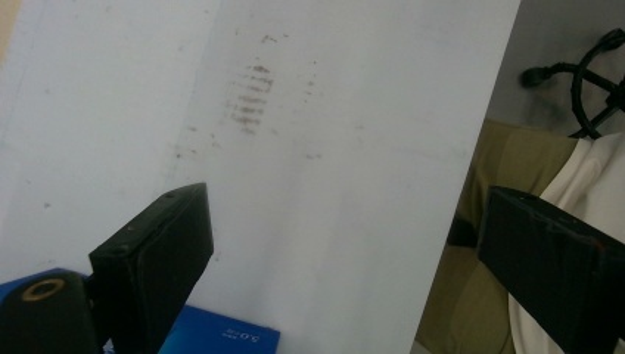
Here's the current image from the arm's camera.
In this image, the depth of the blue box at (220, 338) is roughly 29 centimeters.
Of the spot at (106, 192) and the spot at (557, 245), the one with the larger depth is the spot at (106, 192).
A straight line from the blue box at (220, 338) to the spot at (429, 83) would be 33 centimeters long.
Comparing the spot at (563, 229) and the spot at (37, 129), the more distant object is the spot at (37, 129).
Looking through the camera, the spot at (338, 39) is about 33 centimeters away.
